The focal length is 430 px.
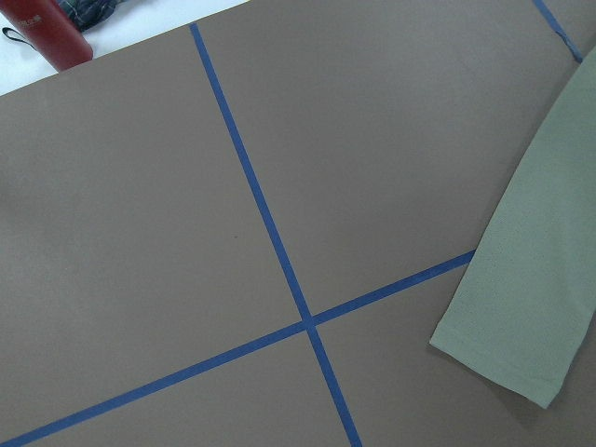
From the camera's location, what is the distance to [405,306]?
17.15 inches

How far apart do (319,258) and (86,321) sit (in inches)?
9.96

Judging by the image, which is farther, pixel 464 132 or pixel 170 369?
pixel 464 132

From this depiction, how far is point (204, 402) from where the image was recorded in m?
0.423

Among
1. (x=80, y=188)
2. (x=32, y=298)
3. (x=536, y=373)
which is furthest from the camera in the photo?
(x=80, y=188)

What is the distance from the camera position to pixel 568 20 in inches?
20.18

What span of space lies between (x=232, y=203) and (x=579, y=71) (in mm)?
421

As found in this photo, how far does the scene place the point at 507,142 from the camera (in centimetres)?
47.5

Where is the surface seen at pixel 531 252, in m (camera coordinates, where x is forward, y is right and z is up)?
(0.441, 0.237, -0.027)

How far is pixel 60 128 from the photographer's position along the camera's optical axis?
51.8 centimetres

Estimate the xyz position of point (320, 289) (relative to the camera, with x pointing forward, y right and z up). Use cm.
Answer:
(44.6, 2.3, -6.5)

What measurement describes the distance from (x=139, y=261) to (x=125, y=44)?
0.371 m

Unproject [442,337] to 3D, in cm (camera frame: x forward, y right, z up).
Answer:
(42.4, 14.1, -10.9)

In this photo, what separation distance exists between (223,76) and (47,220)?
0.261m

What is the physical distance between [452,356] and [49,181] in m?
0.478

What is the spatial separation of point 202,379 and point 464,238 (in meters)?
0.302

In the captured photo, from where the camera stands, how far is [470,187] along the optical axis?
464mm

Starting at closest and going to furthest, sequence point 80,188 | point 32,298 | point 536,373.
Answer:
point 536,373
point 32,298
point 80,188

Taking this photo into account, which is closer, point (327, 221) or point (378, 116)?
point (327, 221)

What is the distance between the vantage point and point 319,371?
0.424 metres

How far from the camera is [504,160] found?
47.0 centimetres

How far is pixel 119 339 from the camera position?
445 millimetres

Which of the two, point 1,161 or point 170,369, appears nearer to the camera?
point 170,369
